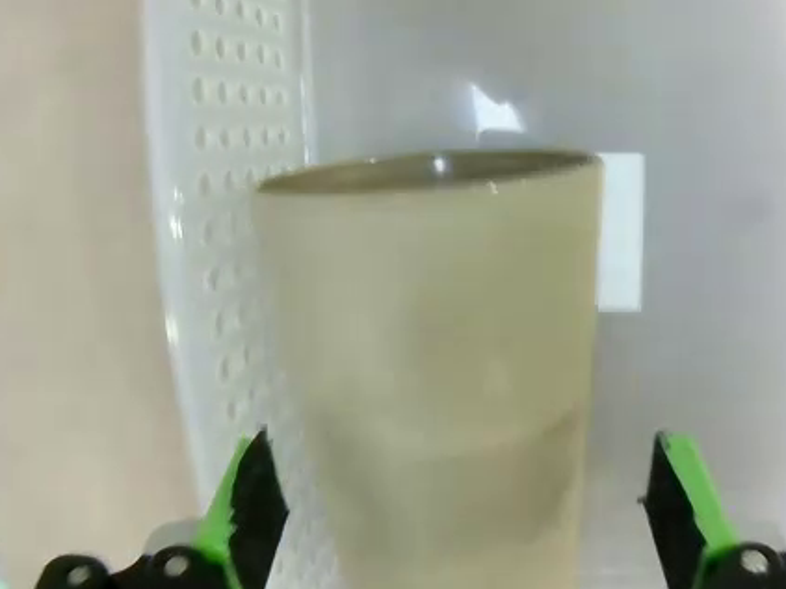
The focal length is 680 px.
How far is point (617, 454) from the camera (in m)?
0.222
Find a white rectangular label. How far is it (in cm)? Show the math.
Position in the image: (621, 249)
Opposite edges: (618, 311), (623, 155)
Span in the image = √((623 − 618)² + (311 − 155)²) = 156 px
True span ≈ 5.2 cm
Depth = focal length × true span / span in the image = 680 × 5.2 / 156 = 22.7 cm
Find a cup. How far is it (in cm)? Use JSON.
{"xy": [430, 277], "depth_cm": 11.7}
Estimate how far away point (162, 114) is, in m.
0.144
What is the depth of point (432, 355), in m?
0.123
